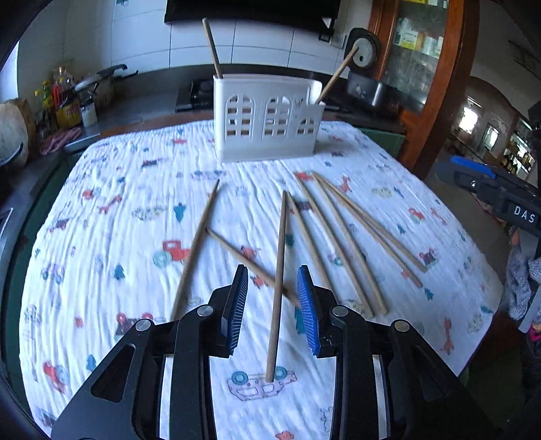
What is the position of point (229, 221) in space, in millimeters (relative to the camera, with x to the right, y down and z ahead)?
(-52, 3, 248)

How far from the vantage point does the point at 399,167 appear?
0.444m

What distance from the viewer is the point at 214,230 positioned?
0.770 feet

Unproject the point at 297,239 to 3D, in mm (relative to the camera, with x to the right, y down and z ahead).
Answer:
(29, 24, 241)

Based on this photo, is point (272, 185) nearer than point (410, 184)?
Yes

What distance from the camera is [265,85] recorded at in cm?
26.2

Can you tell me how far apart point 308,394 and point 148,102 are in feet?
3.235

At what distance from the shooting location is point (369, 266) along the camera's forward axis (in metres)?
0.225

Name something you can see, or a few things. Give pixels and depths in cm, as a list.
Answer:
- white utensil caddy [266, 116]: 30.2 cm

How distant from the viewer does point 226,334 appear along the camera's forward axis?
2.81 inches

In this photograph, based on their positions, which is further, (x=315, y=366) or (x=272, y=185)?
(x=272, y=185)

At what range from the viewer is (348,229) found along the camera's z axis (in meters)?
0.261

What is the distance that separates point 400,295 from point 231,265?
0.641 ft

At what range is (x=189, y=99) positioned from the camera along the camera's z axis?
65.8 cm

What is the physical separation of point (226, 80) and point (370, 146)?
0.415 m

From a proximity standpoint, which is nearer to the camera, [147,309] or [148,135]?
[147,309]

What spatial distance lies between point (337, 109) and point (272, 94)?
66.1 centimetres

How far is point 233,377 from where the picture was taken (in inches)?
5.12
